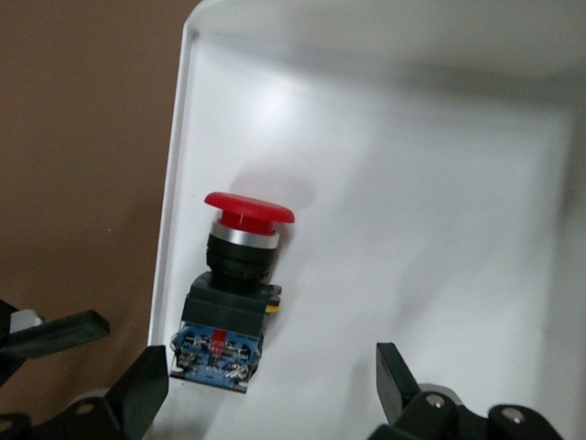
Query: Is the camera more than 47 centimetres away from the surface at 438,68? Write 1 for yes and 0 for no.
Result: 0
Query: Find the distance between the surface at 249,289 and the surface at 385,54. Use cm. Leave out the unit.
Result: 16.6
Query: Give me the range from the camera to the surface at 493,254. Use cm. Leave out the unit.
Result: 22.9
Query: What's the distance between the surface at 65,71 and the surface at 28,201? Use cm. Leave out the unit.
Result: 12.0
Query: Give me the depth of the surface at 249,289. Use cm. Leave out the unit.
Result: 19.6
Query: For this image, is the surface at 65,71 less than 19 centimetres away from the camera? Write 1 for yes and 0 for no.
Result: 0
Query: How far into the scene is the surface at 28,201, counting from the camera? Use cm. Leave out the unit.
Result: 31.4
